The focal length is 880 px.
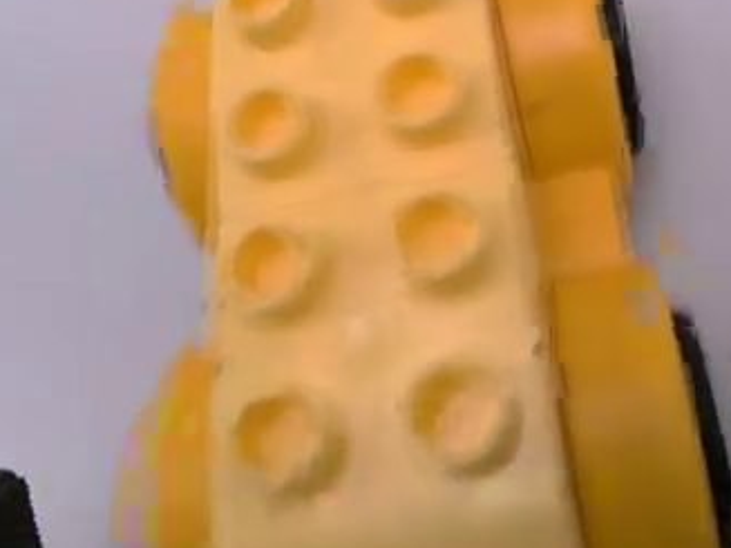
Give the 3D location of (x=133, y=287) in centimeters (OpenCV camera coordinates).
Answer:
(-3.5, 0.2, 14.0)

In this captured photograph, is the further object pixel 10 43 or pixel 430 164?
pixel 10 43

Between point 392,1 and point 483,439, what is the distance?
0.047 metres

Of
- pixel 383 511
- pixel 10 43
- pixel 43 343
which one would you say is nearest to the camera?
pixel 383 511

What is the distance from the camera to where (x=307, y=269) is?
0.083m

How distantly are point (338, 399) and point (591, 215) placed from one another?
3.8 cm

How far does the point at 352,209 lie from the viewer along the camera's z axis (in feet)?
0.285

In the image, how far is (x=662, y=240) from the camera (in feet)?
0.382

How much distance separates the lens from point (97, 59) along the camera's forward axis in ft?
0.514

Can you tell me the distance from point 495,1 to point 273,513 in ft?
0.193

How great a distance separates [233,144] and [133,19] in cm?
7.9

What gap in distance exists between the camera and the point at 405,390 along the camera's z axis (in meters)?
0.077

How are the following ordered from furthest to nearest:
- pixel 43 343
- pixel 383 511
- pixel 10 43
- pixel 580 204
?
pixel 10 43
pixel 43 343
pixel 580 204
pixel 383 511

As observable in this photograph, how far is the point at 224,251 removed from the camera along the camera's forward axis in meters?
0.089

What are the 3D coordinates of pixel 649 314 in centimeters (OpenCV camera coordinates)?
(2.8, 0.4, 8.4)

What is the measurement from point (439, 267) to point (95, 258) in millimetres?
80

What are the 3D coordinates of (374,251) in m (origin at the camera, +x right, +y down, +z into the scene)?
(0.001, -0.002, 0.085)

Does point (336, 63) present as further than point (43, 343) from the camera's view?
No

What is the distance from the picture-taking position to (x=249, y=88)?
0.094 metres

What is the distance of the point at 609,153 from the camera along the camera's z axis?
0.101 m

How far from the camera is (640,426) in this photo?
79 millimetres

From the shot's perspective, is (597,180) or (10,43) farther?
(10,43)
